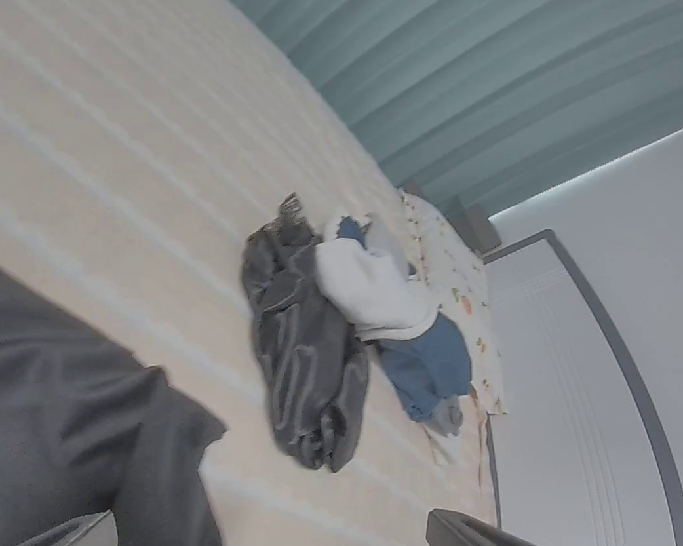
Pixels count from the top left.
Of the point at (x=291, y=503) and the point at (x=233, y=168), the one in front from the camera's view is the point at (x=291, y=503).
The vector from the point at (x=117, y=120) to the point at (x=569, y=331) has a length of 115.9 cm.
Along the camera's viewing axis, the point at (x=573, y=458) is 67.5 cm out.
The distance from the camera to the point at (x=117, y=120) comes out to 27.8 cm.
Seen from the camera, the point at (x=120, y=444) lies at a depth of 13.6 cm.
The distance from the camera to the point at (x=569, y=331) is 94.8 cm.
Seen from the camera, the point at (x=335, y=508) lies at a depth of 27.2 cm.
